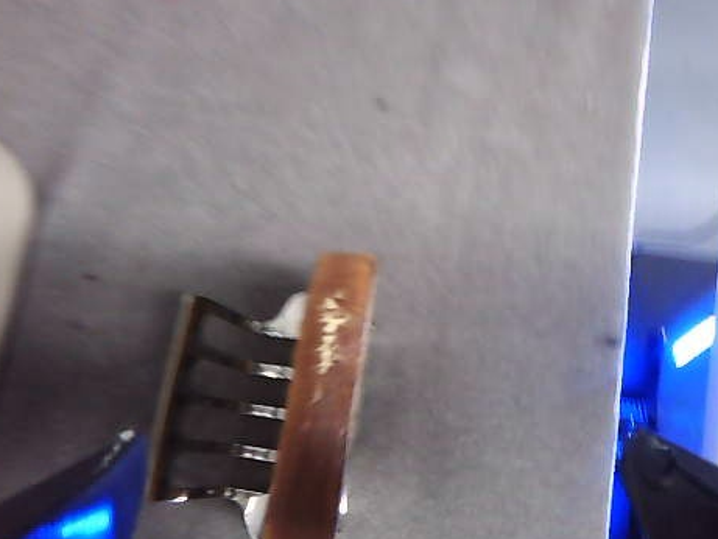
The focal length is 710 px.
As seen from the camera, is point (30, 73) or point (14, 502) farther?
point (30, 73)

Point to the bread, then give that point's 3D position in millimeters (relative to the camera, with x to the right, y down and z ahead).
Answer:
(324, 418), at (-9, 38, 181)

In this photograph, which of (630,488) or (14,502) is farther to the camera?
(630,488)

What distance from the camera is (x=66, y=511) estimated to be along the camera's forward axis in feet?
0.272

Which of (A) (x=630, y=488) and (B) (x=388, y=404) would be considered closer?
(A) (x=630, y=488)

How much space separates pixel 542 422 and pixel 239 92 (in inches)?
8.79

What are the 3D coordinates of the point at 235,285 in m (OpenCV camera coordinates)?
(-0.059, 0.008, 0.345)

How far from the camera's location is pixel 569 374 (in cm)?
31.6

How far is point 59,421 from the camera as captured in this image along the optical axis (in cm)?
33.7

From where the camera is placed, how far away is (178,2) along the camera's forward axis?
391mm

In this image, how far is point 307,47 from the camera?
0.375 metres

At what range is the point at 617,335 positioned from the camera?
318 mm

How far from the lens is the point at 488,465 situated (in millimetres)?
310

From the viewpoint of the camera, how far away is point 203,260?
35.1cm

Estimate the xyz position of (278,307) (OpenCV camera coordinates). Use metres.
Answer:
(-0.039, 0.018, 0.340)

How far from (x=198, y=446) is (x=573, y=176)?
0.702 ft

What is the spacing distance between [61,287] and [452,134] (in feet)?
0.676

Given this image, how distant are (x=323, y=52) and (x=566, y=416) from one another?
0.717 ft
